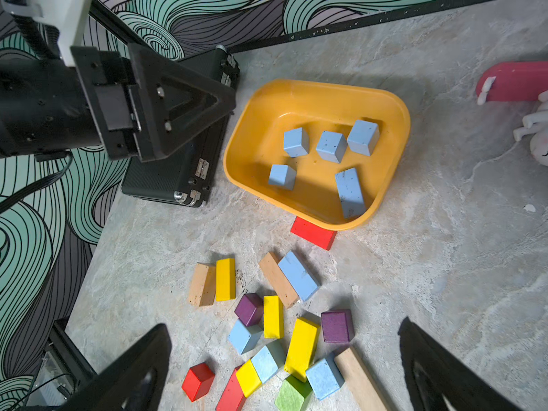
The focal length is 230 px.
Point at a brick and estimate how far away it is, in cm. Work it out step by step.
Location: (278, 281)
Edges: (265, 255), (291, 305)
Apparent size = √((291 − 265)² + (305 − 255)²) = 56 px
Physical size ≈ 7.5 cm
Depth = focal length × physical size ÷ apparent size = 230 × 7.5 ÷ 56 = 30.8 cm
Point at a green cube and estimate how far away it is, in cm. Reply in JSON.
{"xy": [295, 392], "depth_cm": 26.5}
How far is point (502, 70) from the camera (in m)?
0.233
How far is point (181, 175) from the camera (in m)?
0.405
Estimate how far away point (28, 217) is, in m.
0.533
